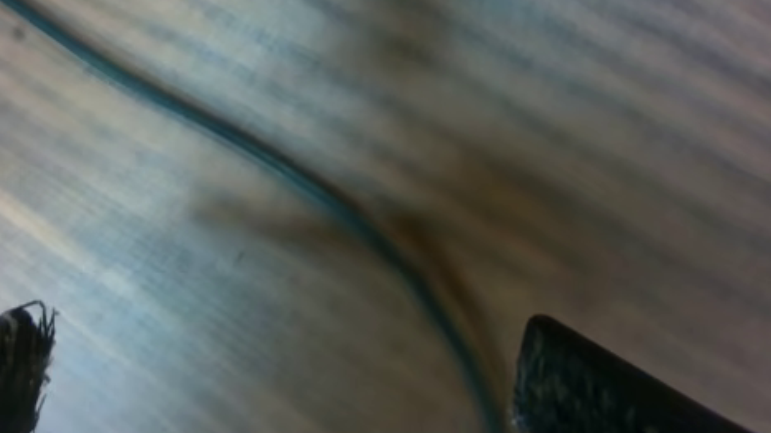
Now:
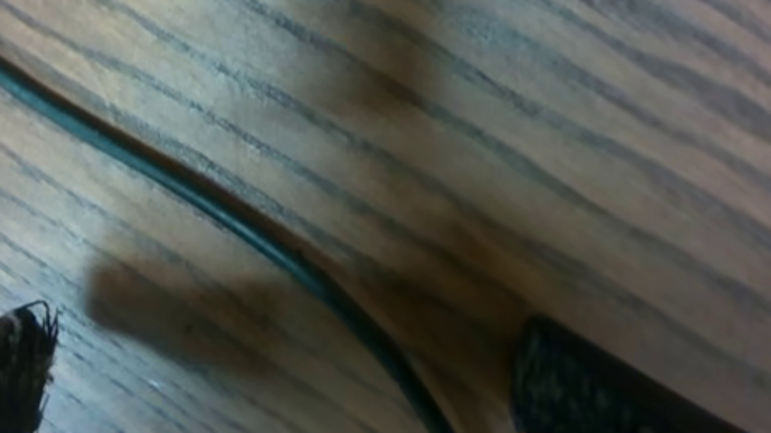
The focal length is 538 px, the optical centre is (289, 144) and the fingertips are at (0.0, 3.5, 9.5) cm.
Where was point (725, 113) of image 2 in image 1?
[693, 63]
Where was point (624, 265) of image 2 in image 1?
[611, 191]
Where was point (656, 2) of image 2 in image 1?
out of view
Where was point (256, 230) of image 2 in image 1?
[295, 172]
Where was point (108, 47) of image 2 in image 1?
[165, 22]
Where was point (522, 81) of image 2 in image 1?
[517, 40]
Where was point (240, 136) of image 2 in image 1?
[280, 92]
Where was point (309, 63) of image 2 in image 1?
[335, 30]
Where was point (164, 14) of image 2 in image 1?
out of view
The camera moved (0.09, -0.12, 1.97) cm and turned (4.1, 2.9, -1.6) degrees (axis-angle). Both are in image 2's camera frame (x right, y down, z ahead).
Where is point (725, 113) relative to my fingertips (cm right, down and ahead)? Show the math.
Match in image 1: (693, 63)
Lens distortion: small
Without the rotation = (693, 63) rotated by (-4.1, -2.9, 1.6) degrees = (651, 115)
Shift in x = 651 − 725 = -74 px
Pixels from centre = 651 − 289 = 362 px
Depth = (focal length × move right − pixels from centre × move ahead) ÷ shift = (538 × 0.09 − 362 × 1.97) ÷ (-74) = (48.42 − 713.14) ÷ (-74) = -664.72 ÷ (-74) = 9.0 cm
Right of the camera = (x − centre x) × depth ÷ focal length = (725 − 289) × 9.0 ÷ 538 = 7.3 cm
Down from the camera = (y − centre y) × depth ÷ focal length = (113 − 144) × 9.0 ÷ 538 = -0.5 cm
Offset = (right, down, depth) − fingertips = (7.3, -0.5, 9.0) − (0.0, 3.5, 9.5) = (7.3, -4.0, -0.5) cm
If I closed now, would that point be between the fingertips? no
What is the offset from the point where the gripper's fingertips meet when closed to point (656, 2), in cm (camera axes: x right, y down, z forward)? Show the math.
Match in image 1: out of view, so can't triangulate
Depth by eye ≈ 8.8 cm
Right of the camera = (x − centre x) × depth ÷ focal length = (656 − 289) × 8.8 ÷ 538 = 6.0 cm
Down from the camera = (y − centre y) × depth ÷ focal length = (2 − 144) × 8.8 ÷ 538 = -2.3 cm
Offset = (right, down, depth) − fingertips = (6.0, -2.3, 8.8) − (0.0, 3.5, 9.5) = (6.0, -5.8, -0.7) cm
If I closed now, would that point be between the fingertips? no
